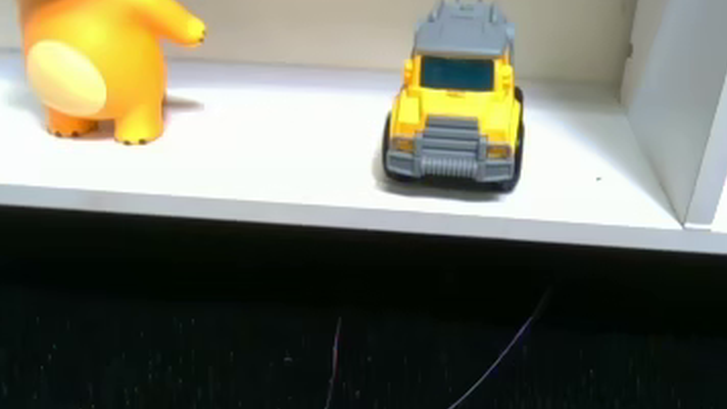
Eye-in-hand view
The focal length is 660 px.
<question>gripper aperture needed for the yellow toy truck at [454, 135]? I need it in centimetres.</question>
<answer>5.3 cm</answer>
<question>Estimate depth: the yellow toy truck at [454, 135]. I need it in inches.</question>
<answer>11.0 in</answer>
